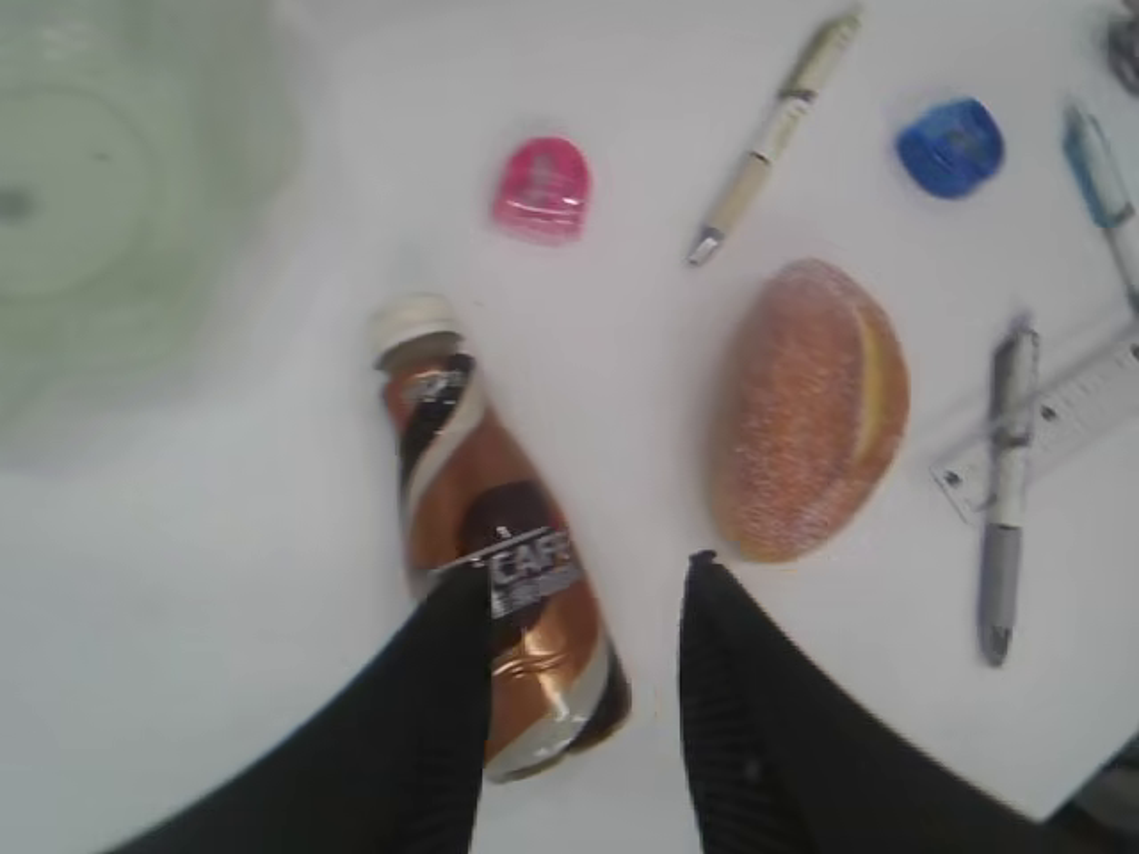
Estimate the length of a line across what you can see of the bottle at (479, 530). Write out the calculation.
True span: about 15.8 cm
Edges: (391, 305), (565, 751)
Span in pixels = sqrt((565 - 391)^2 + (751 - 305)^2) = 479 px
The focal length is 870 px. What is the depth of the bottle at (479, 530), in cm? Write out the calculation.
Distance from the camera = focal length * true span / span in pixels = 870 * 15.8 / 479 = 28.7 cm
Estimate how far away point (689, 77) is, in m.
0.385
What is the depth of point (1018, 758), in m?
0.337
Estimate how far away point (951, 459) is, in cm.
35.5
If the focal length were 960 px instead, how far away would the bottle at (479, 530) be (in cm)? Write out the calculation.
Distance from the camera = focal length * true span / span in pixels = 960 * 15.8 / 479 = 31.7 cm
